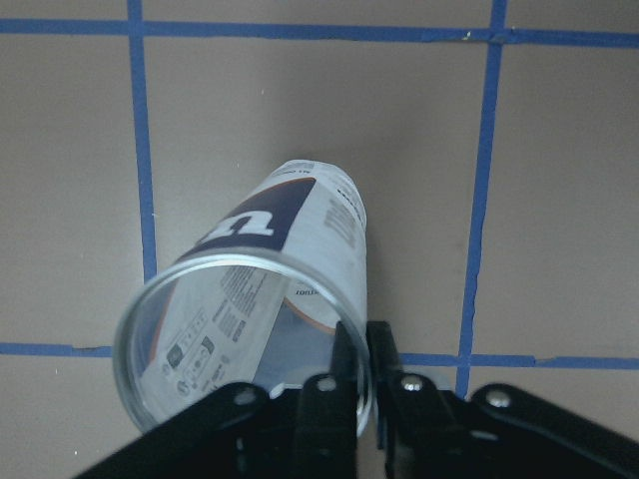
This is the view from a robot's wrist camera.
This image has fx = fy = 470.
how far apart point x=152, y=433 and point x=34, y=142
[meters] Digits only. 0.31
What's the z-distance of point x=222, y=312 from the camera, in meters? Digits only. 0.20
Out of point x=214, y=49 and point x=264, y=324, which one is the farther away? point x=214, y=49
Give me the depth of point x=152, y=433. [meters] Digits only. 0.10
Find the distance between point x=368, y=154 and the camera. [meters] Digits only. 0.33
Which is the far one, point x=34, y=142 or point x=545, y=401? point x=34, y=142
